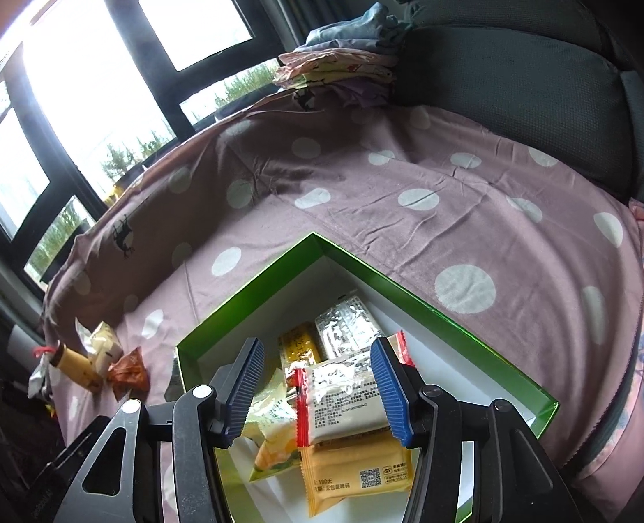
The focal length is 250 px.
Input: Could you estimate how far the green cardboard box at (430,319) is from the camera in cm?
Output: 16.8 cm
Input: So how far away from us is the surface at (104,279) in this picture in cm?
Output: 47.7 cm
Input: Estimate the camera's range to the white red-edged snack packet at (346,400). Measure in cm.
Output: 15.5 cm
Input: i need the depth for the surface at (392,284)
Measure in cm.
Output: 18.7 cm
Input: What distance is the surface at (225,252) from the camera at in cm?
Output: 46.1 cm
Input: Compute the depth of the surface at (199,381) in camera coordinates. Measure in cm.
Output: 22.3 cm
